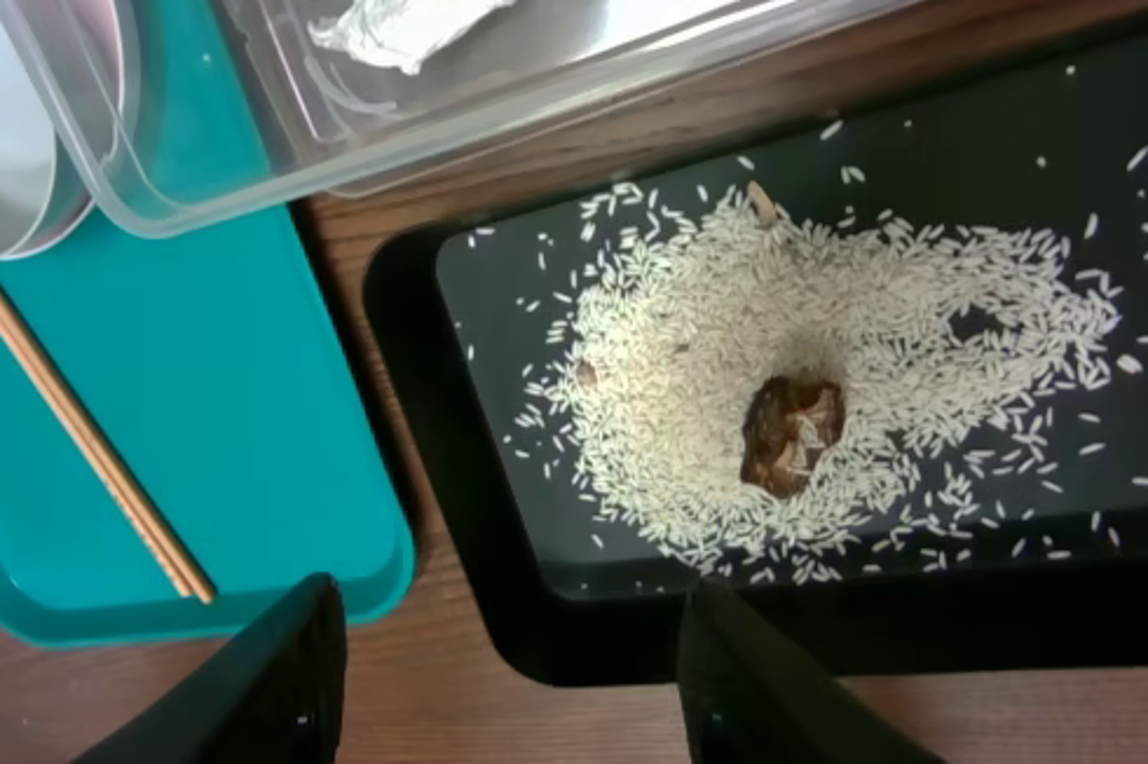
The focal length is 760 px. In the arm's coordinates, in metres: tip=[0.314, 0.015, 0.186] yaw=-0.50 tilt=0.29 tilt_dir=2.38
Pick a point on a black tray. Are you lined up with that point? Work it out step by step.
Black tray: pixel (1116, 610)
Spot straight below the gripper: (665, 259)
Error right in the image ~ 0.154 m
Error up in the image ~ -0.101 m
Image right, in the arm's axes = (cos(yaw), sin(yaw)) = (cos(-0.50), sin(-0.50)) = (0.878, -0.479)
Image up, in the arm's axes = (-sin(yaw), cos(yaw)) = (0.479, 0.878)
Move = error right * image right + error up * image up = 0.154 * (0.878, -0.479) + (-0.101) * (0.479, 0.878) = (0.087, -0.162) m
New position = tip + move = (0.314, 0.015) + (0.087, -0.162) = (0.401, -0.147) m
Length of the move = sqrt(0.087**2 + (-0.162)**2) = 0.184 m
Lined up (within 0.02 m)? 0.184 >= 0.02, so no
